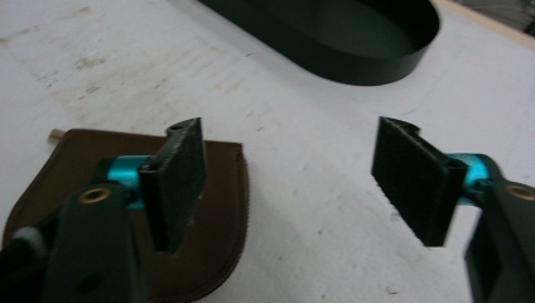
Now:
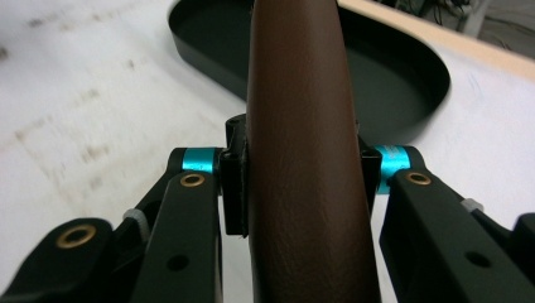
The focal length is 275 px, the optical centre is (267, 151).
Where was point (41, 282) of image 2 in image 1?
on the gripper
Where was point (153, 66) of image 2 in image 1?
out of view
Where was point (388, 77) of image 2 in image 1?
[382, 23]
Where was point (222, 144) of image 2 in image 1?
[223, 64]
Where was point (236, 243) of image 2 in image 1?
hidden
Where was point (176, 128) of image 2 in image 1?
[175, 47]
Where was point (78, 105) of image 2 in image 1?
[69, 19]
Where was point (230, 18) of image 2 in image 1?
out of view
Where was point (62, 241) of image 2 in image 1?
on the gripper
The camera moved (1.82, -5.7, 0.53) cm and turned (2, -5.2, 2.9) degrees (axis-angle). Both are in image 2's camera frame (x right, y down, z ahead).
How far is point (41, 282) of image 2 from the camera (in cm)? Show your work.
Match in image 1: it moves with the camera, so can't triangulate
Depth ~ 4.7 cm
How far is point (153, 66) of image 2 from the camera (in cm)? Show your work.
Match in image 1: out of view, so can't triangulate
Depth ~ 28.9 cm
